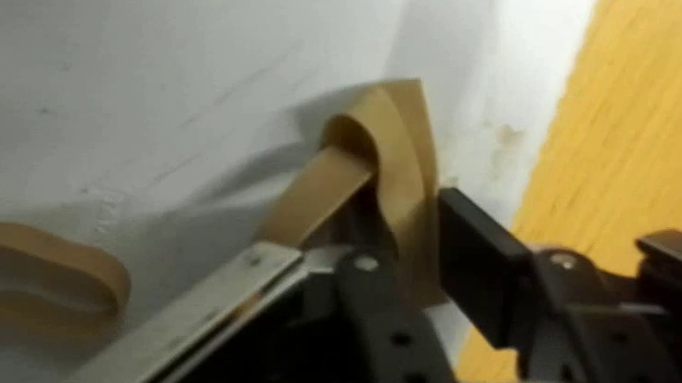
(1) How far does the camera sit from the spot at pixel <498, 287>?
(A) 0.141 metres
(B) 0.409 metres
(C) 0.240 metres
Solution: (A) 0.141 metres
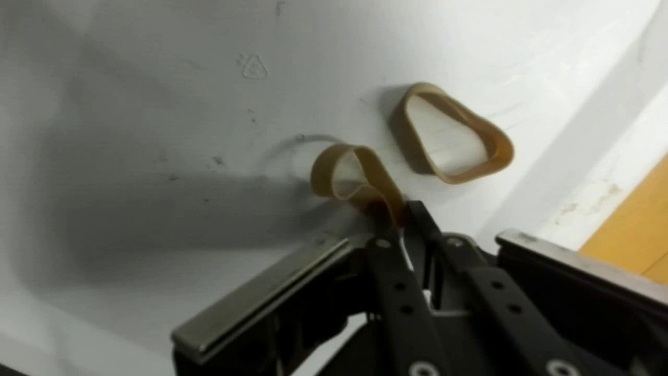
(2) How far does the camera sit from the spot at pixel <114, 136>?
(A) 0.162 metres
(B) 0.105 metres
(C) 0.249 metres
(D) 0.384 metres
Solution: (A) 0.162 metres
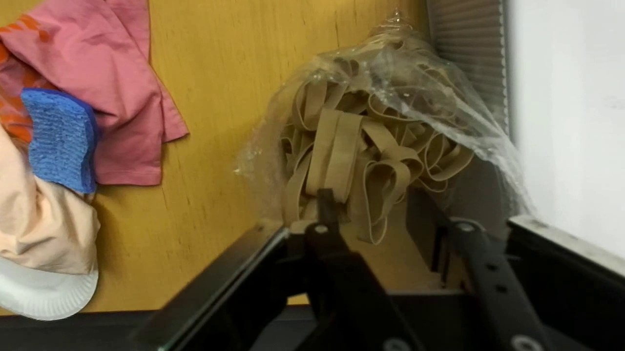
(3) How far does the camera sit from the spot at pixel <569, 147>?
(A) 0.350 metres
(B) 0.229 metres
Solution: (B) 0.229 metres
